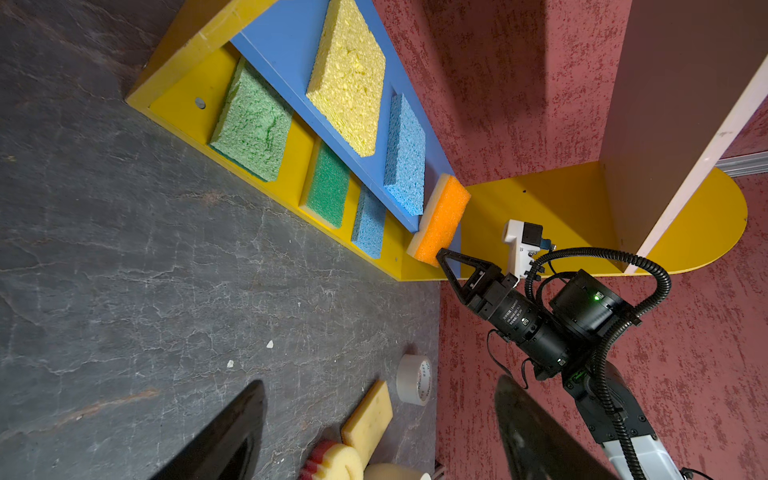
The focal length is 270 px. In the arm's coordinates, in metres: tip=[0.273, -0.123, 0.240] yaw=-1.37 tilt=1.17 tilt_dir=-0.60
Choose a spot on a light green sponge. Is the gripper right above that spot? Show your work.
Light green sponge: pixel (249, 137)
Going straight down, the gripper lands at: (117, 348)
Offset right in the picture ≈ 0.065 m
Offset up in the picture ≈ 0.192 m
Picture right, in the arm's axes = (cos(yaw), sin(yaw)) = (cos(-1.37), sin(-1.37)) = (0.199, -0.980)
Picture up, in the arm's axes = (-sin(yaw), cos(yaw)) = (0.980, 0.199)
Move = offset right × picture right + offset up × picture up = 0.065 × (0.199, -0.980) + 0.192 × (0.980, 0.199) = (0.201, -0.025) m
Goal = tip + move = (0.273, -0.123) + (0.201, -0.025) = (0.474, -0.148) m
Distance to move = √(0.201² + (-0.025)²) = 0.203 m
Lined up (within 0.02 m)? 0.203 ≥ 0.02, so no
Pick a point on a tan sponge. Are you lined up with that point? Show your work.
Tan sponge: pixel (345, 87)
Going straight down, the gripper lands at: (117, 348)
Offset right in the picture ≈ 0.063 m
Offset up in the picture ≈ 0.193 m
Picture right, in the arm's axes = (cos(yaw), sin(yaw)) = (cos(-1.37), sin(-1.37)) = (0.199, -0.980)
Picture up, in the arm's axes = (-sin(yaw), cos(yaw)) = (0.980, 0.199)
Move = offset right × picture right + offset up × picture up = 0.063 × (0.199, -0.980) + 0.193 × (0.980, 0.199) = (0.202, -0.023) m
Goal = tip + move = (0.273, -0.123) + (0.202, -0.023) = (0.475, -0.146) m
Distance to move = √(0.202² + (-0.023)²) = 0.203 m
Lined up (within 0.02 m)? 0.203 ≥ 0.02, so no
